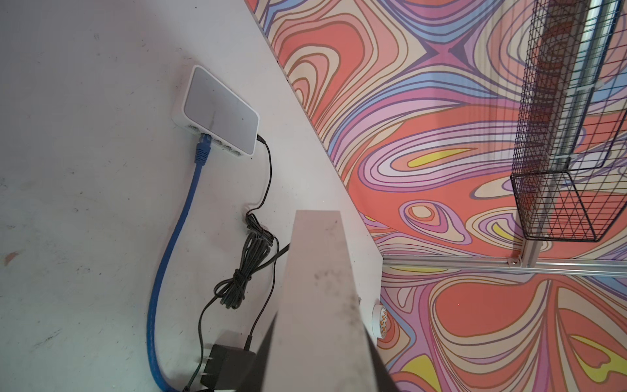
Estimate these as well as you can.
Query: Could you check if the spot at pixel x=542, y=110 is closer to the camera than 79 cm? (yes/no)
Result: yes
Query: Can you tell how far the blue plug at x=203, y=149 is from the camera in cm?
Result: about 25.5 cm
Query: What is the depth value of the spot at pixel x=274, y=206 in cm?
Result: about 37.1 cm
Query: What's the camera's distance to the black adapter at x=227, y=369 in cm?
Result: about 23.9 cm
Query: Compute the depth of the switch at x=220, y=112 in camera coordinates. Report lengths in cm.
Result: about 27.2 cm
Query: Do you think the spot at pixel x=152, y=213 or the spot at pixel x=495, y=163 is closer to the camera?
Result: the spot at pixel x=152, y=213
